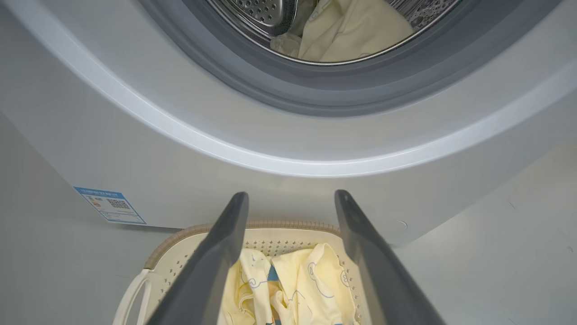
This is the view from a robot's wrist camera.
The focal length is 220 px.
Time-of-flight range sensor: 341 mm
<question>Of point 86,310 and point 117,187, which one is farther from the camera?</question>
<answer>point 86,310</answer>
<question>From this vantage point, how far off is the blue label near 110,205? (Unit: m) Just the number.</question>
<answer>0.225</answer>
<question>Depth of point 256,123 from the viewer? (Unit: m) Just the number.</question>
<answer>0.186</answer>
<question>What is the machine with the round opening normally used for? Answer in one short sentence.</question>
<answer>It is normally used for washing clothes.</answer>
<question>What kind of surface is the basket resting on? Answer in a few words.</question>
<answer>A smooth grey floor</answer>
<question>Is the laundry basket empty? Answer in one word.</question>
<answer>No</answer>
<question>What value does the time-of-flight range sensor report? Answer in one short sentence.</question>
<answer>The time-of-flight range sensor reports 341 mm.</answer>
